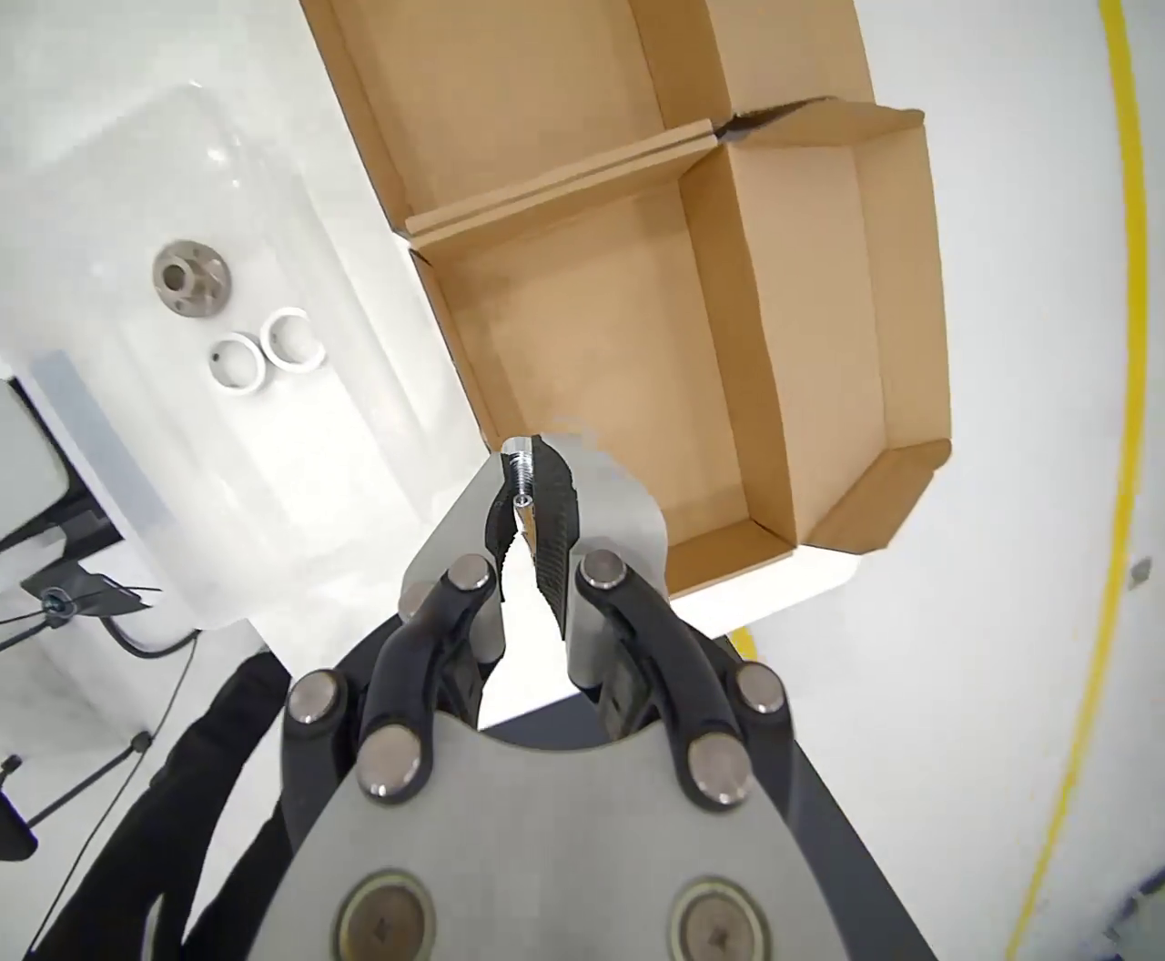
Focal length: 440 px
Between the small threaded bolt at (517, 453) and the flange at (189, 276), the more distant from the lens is the flange.
